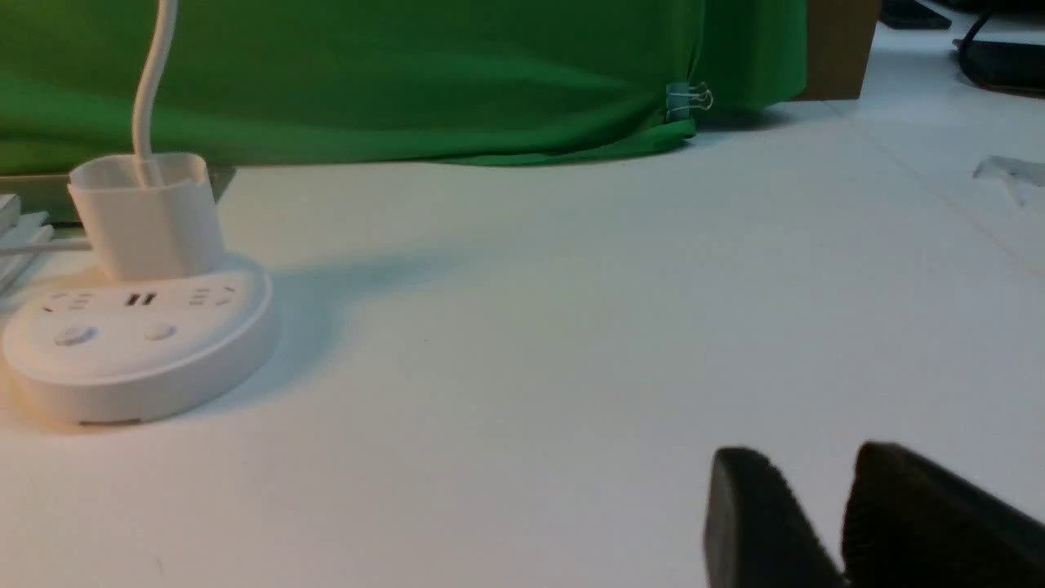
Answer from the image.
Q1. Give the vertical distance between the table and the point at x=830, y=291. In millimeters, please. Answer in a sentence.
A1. Measured up from the table, the point at x=830, y=291 is at 0 mm.

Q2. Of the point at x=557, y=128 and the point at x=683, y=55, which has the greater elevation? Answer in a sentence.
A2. The one that's higher is the point at x=683, y=55.

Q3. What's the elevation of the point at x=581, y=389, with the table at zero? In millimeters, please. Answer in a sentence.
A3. Measured up from the table, the point at x=581, y=389 is at 0 mm.

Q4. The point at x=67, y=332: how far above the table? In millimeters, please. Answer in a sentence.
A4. Relative to the table, the height of the point at x=67, y=332 is 31 mm.

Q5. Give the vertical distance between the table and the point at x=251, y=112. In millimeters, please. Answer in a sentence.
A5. Relative to the table, the height of the point at x=251, y=112 is 46 mm.

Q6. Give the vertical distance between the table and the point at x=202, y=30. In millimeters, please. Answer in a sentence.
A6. Relative to the table, the height of the point at x=202, y=30 is 110 mm.

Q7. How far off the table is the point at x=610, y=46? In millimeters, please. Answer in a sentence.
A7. The point at x=610, y=46 is 85 mm above the table.

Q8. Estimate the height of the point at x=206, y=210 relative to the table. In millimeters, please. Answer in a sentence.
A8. Relative to the table, the height of the point at x=206, y=210 is 64 mm.

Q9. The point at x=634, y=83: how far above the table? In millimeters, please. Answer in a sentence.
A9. Measured up from the table, the point at x=634, y=83 is at 54 mm.

